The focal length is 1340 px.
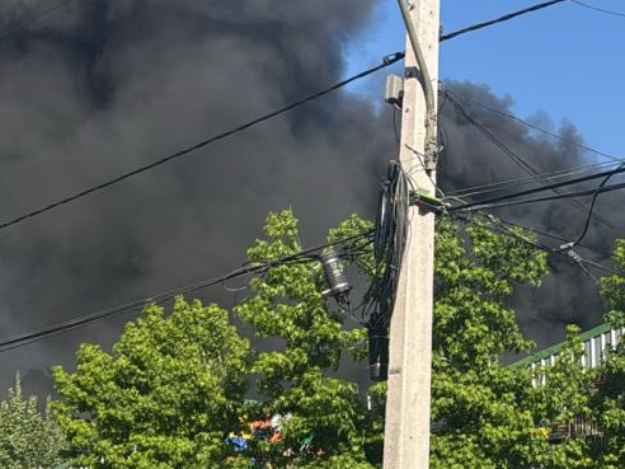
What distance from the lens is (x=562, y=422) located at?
19.3m

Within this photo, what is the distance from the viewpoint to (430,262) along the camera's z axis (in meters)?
11.8

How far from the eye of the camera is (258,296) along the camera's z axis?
1966 cm

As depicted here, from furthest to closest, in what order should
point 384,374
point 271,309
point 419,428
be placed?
point 271,309 > point 384,374 > point 419,428

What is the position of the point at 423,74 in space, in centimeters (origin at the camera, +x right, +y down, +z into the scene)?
(99, -141, 1188)

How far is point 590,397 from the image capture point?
19015mm

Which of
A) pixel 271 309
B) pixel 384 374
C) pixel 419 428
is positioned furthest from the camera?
pixel 271 309

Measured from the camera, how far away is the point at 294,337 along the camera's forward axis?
19.1m

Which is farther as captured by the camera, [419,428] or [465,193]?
[465,193]

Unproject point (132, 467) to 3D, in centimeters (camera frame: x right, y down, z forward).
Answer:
(-254, 333, 1956)

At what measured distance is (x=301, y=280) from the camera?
19374mm

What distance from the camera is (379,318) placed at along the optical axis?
12875mm

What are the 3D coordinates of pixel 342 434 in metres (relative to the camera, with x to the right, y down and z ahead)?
(0.42, 2.72, 18.33)

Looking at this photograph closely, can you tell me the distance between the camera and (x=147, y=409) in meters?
20.0

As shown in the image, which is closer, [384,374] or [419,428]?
[419,428]

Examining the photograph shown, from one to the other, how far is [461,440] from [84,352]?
21.4ft

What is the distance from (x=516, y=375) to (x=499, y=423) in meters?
0.89

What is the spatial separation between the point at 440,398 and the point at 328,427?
193 cm

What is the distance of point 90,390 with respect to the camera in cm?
2069

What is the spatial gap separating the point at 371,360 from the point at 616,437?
252 inches

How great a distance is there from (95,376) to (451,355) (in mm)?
5757

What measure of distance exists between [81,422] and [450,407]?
609cm
